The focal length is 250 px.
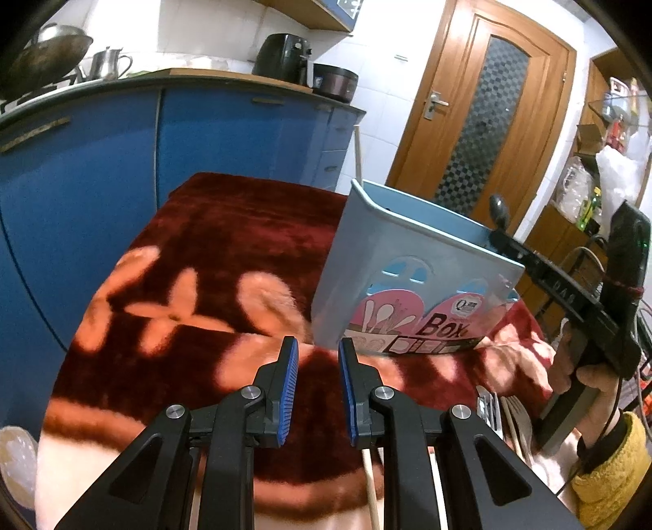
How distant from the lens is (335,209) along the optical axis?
386 millimetres

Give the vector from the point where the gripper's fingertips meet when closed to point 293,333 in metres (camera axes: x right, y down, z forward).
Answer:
(-0.022, 0.011, 0.078)

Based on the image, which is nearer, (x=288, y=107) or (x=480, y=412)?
(x=480, y=412)

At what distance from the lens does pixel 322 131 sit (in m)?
1.021

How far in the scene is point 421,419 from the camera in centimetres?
6.4

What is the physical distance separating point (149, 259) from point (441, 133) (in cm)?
145.6

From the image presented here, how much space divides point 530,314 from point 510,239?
245 mm

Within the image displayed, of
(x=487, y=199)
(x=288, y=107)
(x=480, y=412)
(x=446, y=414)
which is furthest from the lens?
(x=487, y=199)

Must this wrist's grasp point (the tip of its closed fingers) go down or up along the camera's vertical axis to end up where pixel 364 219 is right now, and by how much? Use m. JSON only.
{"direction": "up", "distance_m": 0.068}

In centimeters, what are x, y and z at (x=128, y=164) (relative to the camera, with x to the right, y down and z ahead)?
(-39.2, -23.3, 36.4)

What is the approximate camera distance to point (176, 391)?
126mm

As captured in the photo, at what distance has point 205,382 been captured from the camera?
0.453 ft

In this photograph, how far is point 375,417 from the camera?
0.234 feet

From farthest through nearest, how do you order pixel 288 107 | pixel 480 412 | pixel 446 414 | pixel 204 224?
1. pixel 288 107
2. pixel 204 224
3. pixel 480 412
4. pixel 446 414

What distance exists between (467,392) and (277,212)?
305 millimetres

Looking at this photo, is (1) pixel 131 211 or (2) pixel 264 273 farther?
(1) pixel 131 211

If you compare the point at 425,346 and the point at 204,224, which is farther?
the point at 204,224

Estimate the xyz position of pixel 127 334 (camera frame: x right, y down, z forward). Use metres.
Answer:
(-0.140, 0.041, 0.140)

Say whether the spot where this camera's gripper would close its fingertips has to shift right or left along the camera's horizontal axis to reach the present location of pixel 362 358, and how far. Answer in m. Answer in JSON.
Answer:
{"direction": "right", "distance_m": 0.032}

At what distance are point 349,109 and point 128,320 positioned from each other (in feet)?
4.379

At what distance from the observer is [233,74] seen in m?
0.436

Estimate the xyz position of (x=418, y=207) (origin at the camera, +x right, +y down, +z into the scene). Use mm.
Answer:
(77, -56, 183)

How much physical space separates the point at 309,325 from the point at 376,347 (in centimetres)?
6.2

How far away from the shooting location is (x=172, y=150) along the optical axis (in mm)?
448

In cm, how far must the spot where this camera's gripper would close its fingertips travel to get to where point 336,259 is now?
6.8

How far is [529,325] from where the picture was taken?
0.960 ft

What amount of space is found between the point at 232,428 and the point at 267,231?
9.82 inches
